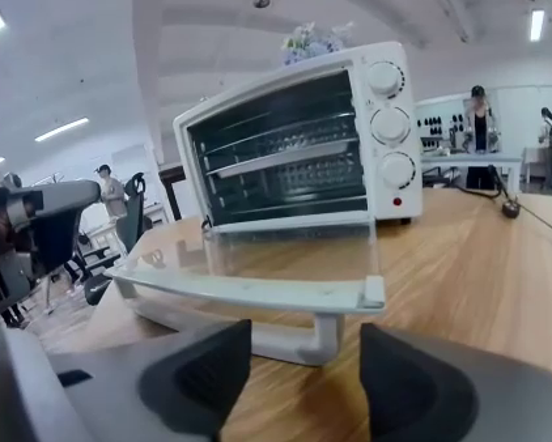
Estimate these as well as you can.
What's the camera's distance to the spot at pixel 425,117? 491 centimetres
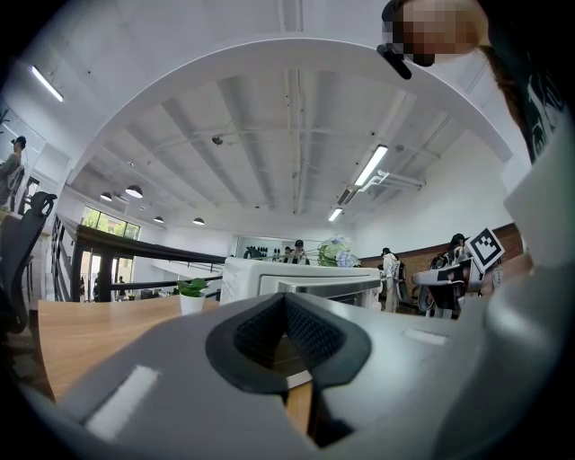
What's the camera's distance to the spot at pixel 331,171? 349 centimetres
